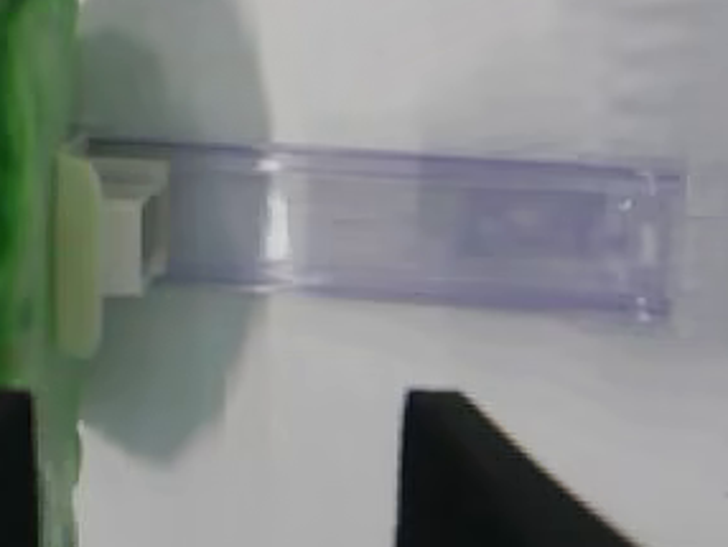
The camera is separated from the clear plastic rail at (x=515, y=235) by 28 centimetres.
